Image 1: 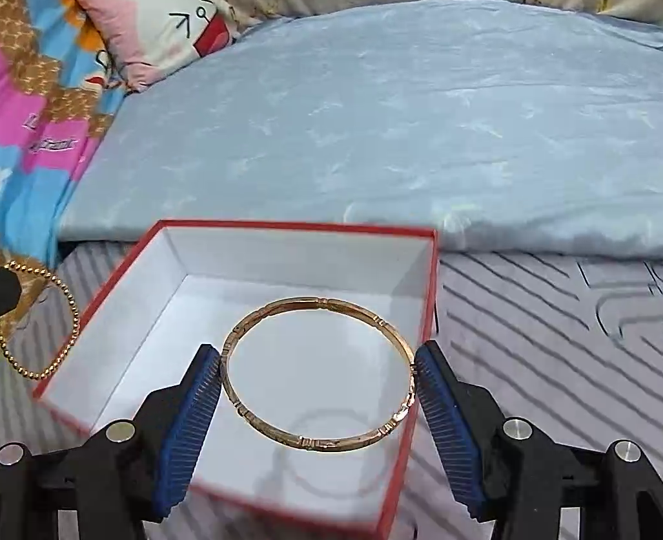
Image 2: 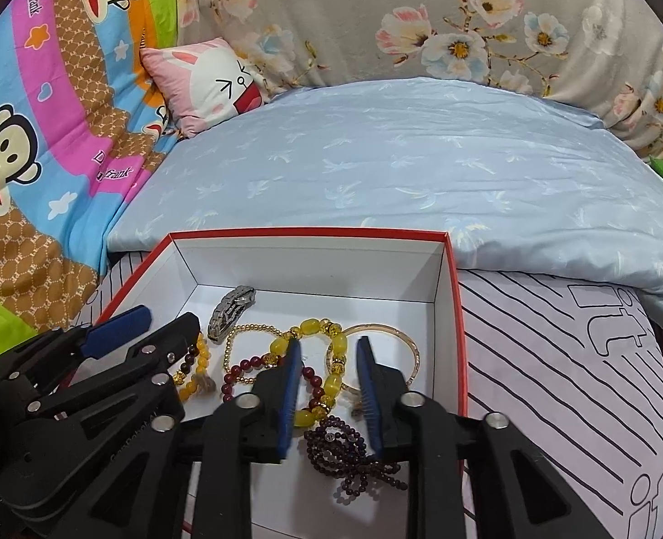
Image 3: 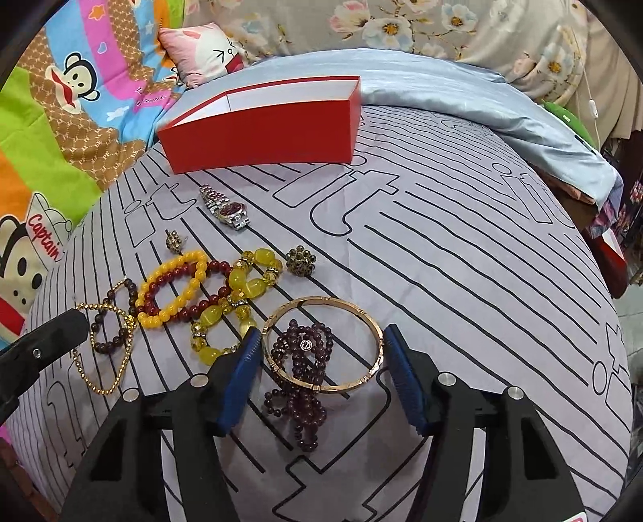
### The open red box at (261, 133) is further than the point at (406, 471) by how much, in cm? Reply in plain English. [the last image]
My estimate is 13.6 centimeters.

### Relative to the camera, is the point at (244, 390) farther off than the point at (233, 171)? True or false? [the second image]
false

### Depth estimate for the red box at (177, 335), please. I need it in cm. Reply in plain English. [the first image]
It's 30.4 centimeters away.

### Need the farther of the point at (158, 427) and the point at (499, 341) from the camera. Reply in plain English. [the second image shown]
The point at (499, 341) is further.

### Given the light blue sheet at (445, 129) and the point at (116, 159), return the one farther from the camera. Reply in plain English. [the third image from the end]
The point at (116, 159), by depth.

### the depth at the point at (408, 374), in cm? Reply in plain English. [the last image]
Close to 8.2 centimeters.

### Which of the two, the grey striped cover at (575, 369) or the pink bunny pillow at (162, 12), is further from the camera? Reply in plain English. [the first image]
That would be the pink bunny pillow.

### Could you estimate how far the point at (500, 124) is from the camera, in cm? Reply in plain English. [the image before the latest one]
About 45.1 centimeters.

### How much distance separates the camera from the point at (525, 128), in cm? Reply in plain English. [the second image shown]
It's 43.4 centimeters away.

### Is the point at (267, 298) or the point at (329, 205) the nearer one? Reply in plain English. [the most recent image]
The point at (267, 298) is the nearer one.

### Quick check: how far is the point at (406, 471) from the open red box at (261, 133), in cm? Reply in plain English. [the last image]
Looks like 28.1 centimeters.

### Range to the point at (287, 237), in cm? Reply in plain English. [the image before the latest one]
The depth is 19.5 centimeters.

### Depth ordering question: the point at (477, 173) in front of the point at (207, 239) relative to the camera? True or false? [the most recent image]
false

